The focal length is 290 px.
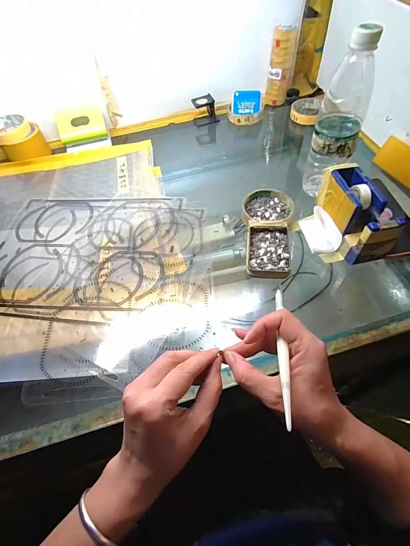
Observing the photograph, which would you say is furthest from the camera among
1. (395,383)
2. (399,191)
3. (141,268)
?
(395,383)

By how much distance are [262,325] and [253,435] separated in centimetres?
28.8

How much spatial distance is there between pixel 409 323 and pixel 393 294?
0.241 m

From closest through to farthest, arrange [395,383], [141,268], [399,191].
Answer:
[141,268]
[399,191]
[395,383]

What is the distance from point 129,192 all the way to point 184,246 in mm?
177

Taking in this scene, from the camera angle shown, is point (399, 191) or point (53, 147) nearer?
point (399, 191)

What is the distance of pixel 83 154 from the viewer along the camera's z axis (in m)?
0.618

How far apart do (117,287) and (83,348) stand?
0.303ft

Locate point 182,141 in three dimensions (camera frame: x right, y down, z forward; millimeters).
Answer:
(-65, -375, 813)

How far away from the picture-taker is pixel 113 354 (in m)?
0.347

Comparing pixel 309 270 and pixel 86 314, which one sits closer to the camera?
pixel 86 314

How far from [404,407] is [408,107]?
98.4cm

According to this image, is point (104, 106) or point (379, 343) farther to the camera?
point (379, 343)

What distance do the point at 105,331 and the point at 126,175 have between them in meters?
0.334

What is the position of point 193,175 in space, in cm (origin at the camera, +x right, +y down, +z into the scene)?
(-3.5, -29.2, 85.4)

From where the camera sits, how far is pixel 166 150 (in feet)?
2.697

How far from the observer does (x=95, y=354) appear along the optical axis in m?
0.349

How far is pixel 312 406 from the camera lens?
23.4 cm

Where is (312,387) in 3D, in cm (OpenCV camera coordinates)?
(8.9, 9.5, 23.7)

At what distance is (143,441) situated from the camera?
218 millimetres

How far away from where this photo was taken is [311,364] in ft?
0.784

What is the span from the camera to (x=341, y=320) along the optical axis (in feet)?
1.850

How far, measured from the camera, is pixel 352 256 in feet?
1.319
